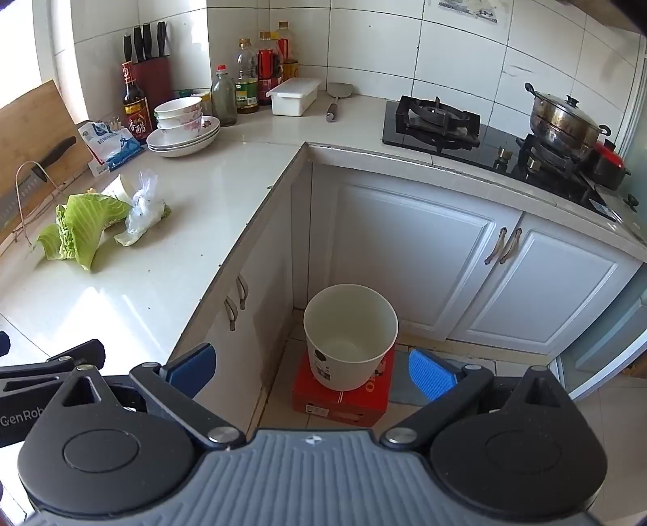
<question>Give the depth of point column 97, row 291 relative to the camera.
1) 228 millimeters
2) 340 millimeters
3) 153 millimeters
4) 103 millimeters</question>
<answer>2</answer>
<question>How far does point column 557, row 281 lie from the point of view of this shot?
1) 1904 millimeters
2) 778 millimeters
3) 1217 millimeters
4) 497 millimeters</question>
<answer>2</answer>
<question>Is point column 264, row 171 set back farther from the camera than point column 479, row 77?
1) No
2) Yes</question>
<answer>1</answer>
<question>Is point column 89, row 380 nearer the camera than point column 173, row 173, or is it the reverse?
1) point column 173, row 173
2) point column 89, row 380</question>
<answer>2</answer>
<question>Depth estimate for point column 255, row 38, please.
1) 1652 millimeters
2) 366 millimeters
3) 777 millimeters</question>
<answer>3</answer>
